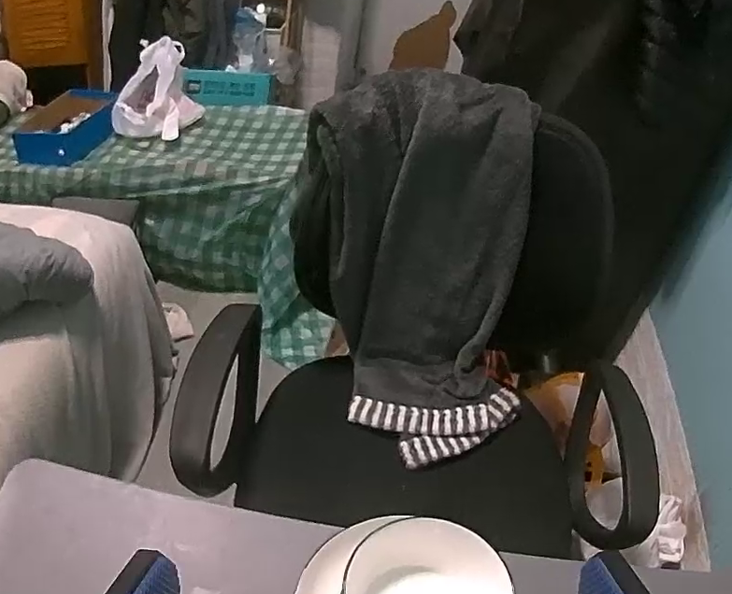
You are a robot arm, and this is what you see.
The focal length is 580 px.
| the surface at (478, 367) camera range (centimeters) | 85.8 |
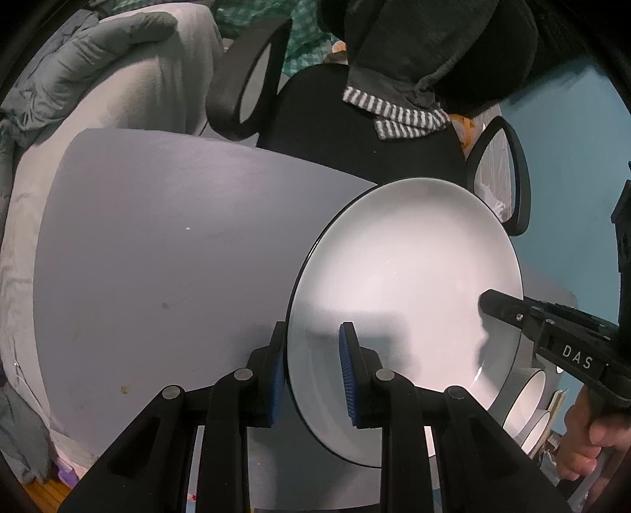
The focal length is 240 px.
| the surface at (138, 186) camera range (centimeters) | 15.5 |
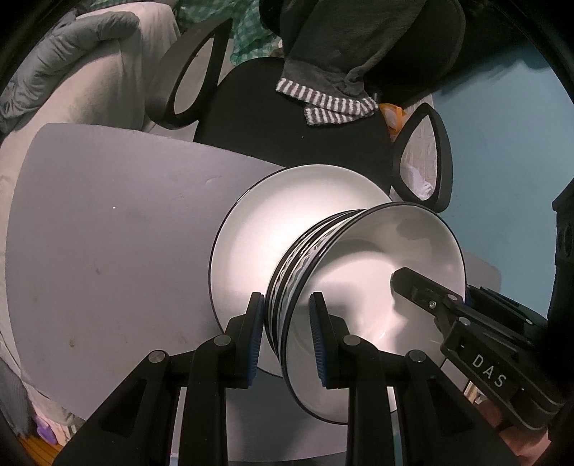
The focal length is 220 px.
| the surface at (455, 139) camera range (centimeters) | 55.9 |
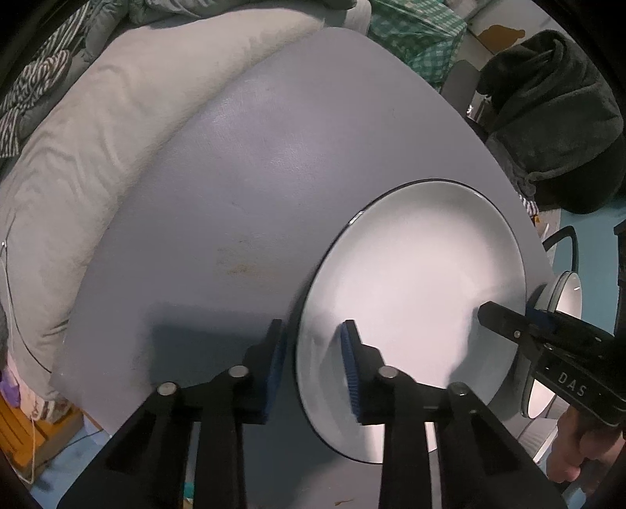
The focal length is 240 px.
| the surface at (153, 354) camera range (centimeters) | 11.2 |
